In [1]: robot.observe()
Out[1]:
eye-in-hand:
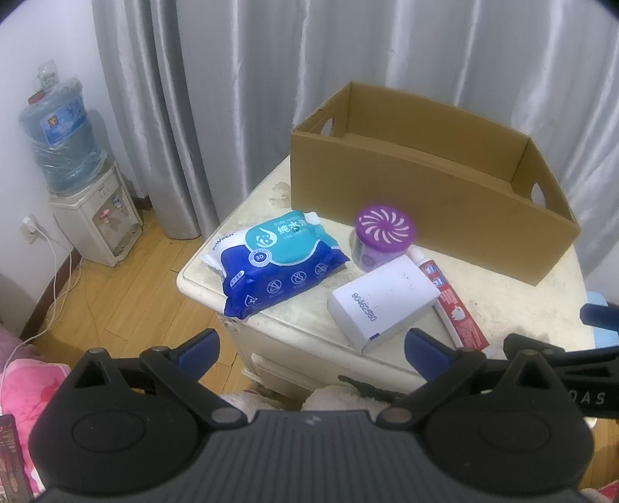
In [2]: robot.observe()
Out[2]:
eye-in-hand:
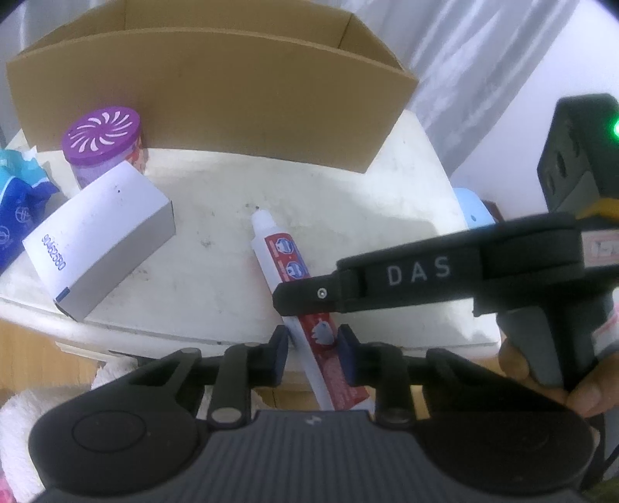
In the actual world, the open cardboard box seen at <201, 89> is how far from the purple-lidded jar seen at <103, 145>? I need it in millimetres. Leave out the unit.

85

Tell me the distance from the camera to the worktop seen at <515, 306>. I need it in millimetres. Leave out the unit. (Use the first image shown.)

318

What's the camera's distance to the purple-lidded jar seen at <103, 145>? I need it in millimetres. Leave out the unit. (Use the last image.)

155

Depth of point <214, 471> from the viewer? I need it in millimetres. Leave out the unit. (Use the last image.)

41

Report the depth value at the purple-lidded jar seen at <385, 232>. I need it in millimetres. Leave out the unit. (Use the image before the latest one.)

320

